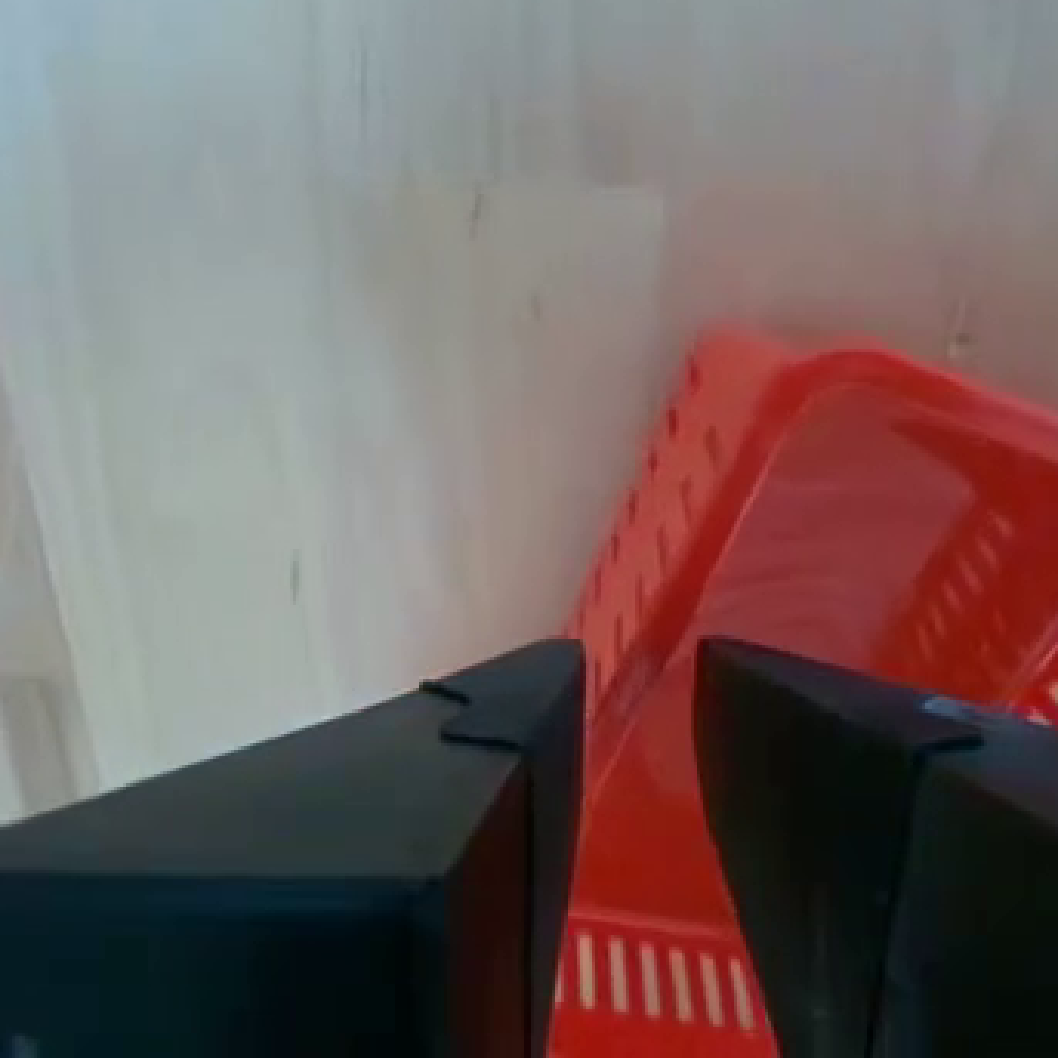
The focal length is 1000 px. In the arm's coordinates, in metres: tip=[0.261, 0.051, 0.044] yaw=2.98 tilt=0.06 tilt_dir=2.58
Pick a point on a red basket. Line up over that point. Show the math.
Red basket: pixel (889, 522)
Where the gripper would land: (611, 567)
Error right in the picture ~ 0.049 m
Error up in the picture ~ -0.005 m, after correcting for the viewing angle (in raw pixels, the point is above the landing spot)
Picture right, in the arm's axes = (cos(yaw), sin(yaw)) = (cos(2.98), sin(2.98)) = (-0.987, 0.161)
Picture up, in the arm's axes = (-sin(yaw), cos(yaw)) = (-0.161, -0.987)
Move = error right * picture right + error up * picture up = 0.049 * (-0.987, 0.161) + (-0.005) * (-0.161, -0.987) = (-0.048, 0.013) m
New position = tip + move = (0.261, 0.051) + (-0.048, 0.013) = (0.213, 0.064) m
Distance to move = sqrt((-0.048)**2 + 0.013**2) = 0.050 m
Lined up before moving (within 0.02 m)? 0.050 >= 0.02, so no
